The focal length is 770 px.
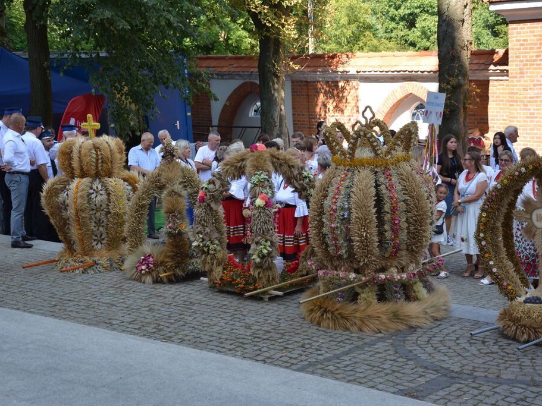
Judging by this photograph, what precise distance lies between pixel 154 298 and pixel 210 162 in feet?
13.0

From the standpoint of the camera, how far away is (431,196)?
8.07 meters

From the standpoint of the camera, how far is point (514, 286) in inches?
287

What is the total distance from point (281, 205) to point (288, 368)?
3085 mm

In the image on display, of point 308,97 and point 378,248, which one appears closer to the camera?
point 378,248

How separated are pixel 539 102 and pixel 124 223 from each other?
10231 mm

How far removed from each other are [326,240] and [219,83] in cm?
1687

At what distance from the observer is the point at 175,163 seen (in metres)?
10.1

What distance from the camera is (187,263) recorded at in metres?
9.94

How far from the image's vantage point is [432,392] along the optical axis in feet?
19.6

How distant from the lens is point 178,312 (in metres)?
8.52

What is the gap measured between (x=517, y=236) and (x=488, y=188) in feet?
6.93

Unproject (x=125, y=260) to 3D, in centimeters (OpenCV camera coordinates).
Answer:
(-201, 79, 1065)

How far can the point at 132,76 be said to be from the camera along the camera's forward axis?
1707 cm

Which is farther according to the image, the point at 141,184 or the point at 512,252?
the point at 141,184

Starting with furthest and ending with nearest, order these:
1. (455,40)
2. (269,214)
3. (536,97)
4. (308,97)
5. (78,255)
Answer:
(308,97)
(536,97)
(455,40)
(78,255)
(269,214)

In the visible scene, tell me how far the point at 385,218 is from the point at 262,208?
1575mm

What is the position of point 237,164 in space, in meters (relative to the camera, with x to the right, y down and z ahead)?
(-0.40, -0.45, 9.02)

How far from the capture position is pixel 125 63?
55.5ft

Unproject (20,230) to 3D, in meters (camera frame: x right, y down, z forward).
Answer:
(-3.98, 0.44, 12.25)

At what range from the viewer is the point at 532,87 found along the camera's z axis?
1693cm

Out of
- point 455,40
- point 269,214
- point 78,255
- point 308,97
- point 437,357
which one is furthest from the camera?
point 308,97

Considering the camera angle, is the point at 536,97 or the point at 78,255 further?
the point at 536,97
